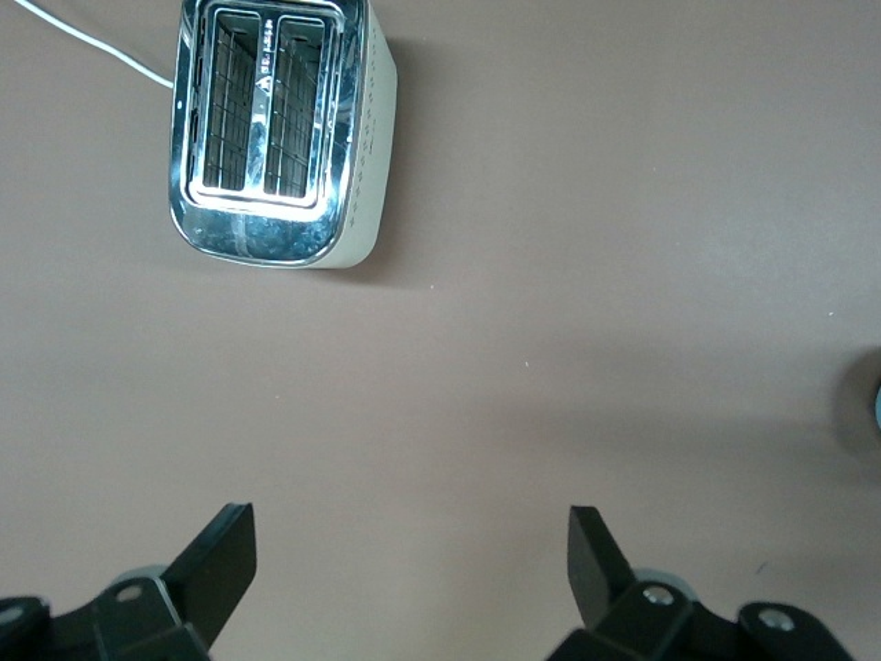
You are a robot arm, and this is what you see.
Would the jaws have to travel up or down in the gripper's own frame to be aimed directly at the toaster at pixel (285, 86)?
Up.
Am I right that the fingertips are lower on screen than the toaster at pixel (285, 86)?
Yes.
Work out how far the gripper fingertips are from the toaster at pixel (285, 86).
42.1 cm.
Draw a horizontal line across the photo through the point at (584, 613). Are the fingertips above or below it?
Above.
